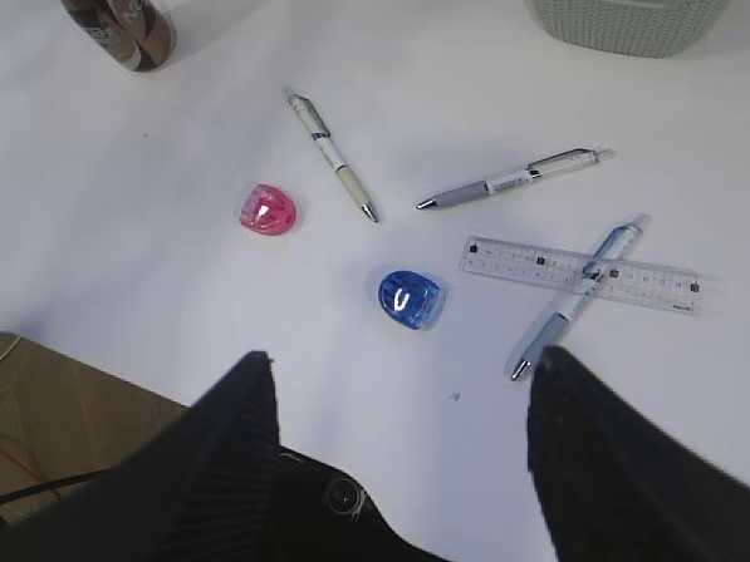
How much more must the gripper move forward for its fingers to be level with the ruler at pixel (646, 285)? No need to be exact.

0.26 m

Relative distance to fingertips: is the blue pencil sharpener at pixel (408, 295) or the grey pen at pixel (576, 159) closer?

the blue pencil sharpener

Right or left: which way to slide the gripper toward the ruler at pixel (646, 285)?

right

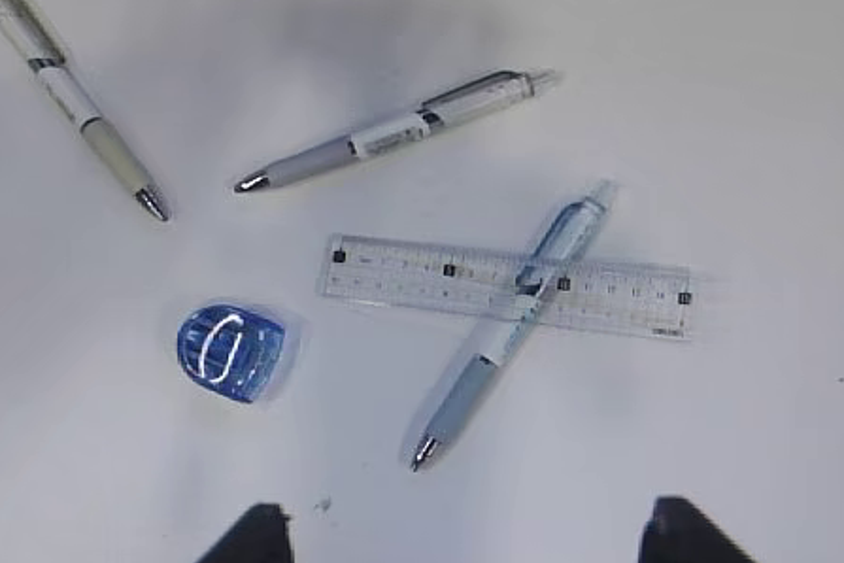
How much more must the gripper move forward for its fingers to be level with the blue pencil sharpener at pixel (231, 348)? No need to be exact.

0.25 m

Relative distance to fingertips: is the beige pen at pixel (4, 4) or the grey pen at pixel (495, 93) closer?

the grey pen

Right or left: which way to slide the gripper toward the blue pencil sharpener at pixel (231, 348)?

left

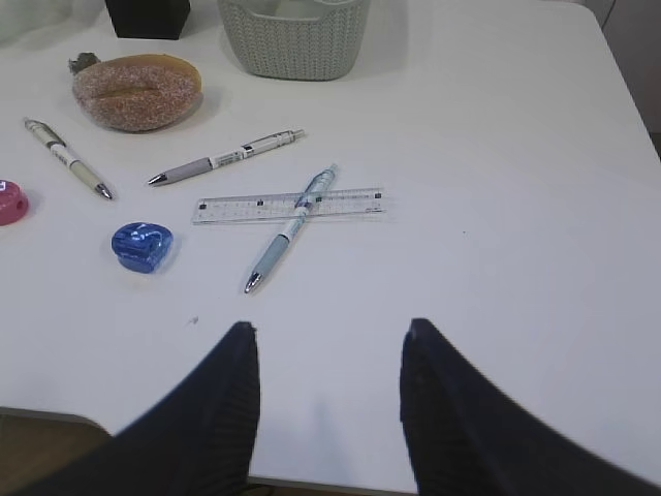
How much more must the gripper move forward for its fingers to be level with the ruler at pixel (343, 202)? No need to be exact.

0.30 m

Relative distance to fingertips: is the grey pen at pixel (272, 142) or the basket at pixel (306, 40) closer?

the grey pen

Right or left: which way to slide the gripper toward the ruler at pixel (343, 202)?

right

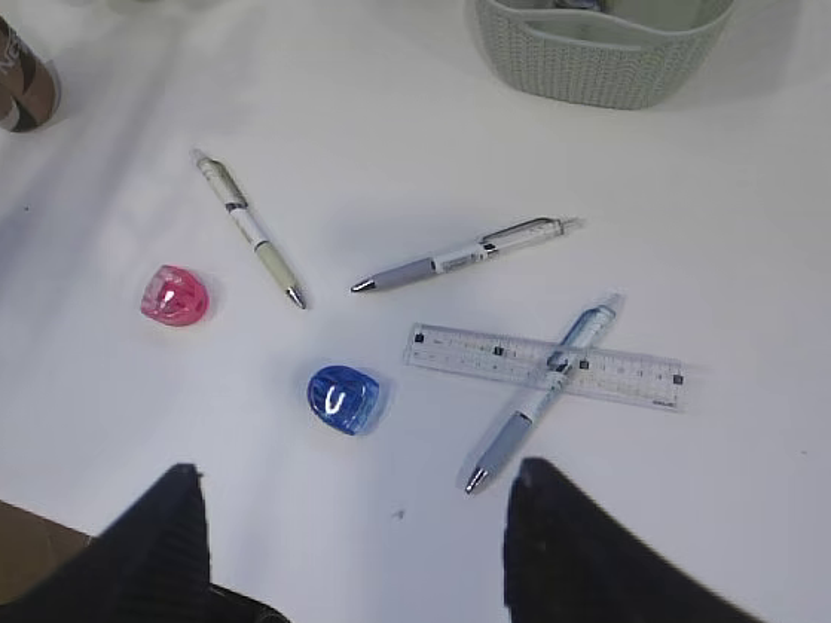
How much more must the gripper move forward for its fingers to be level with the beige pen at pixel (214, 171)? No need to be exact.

0.41 m

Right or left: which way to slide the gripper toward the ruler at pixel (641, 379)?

right

